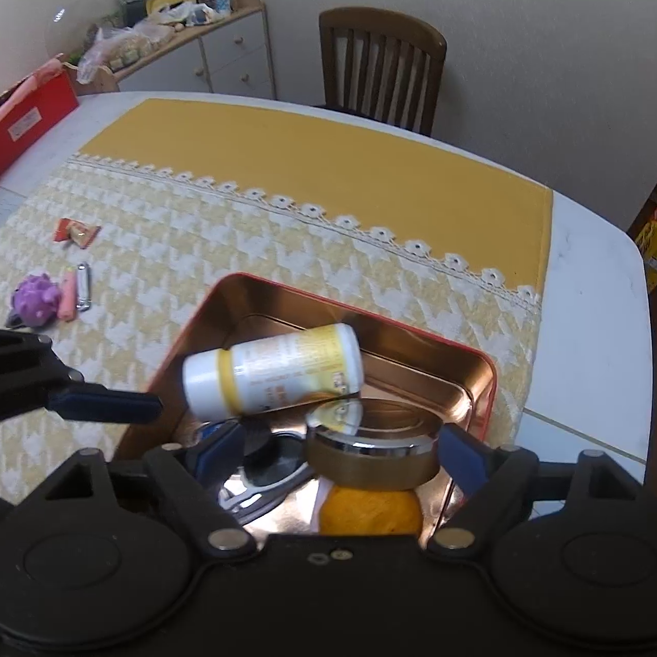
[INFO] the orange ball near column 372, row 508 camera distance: 14.3 centimeters
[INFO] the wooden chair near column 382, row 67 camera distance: 86.7 centimeters
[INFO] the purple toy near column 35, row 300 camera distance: 26.2 centimeters
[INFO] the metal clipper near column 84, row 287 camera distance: 30.3 centimeters
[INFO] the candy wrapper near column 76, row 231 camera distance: 33.1 centimeters
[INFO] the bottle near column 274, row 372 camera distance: 21.2 centimeters
